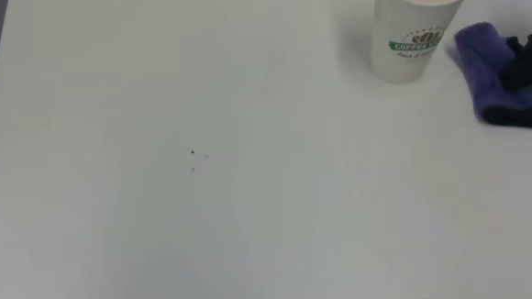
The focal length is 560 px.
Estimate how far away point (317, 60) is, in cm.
62.4
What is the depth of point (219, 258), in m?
0.525
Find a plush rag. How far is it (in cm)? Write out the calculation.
Location: (486, 53)
Opposite edges: (481, 23), (511, 124)
Size in pixels = sqrt((511 - 481)^2 + (124 - 23)^2) = 105 px
True size ≈ 11.3 cm
Distance from the camera = focal length * true size / size in pixels = 560 * 11.3 / 105 = 60.3 cm
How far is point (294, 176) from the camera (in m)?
0.561
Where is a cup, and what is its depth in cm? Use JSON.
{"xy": [410, 26], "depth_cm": 52.5}
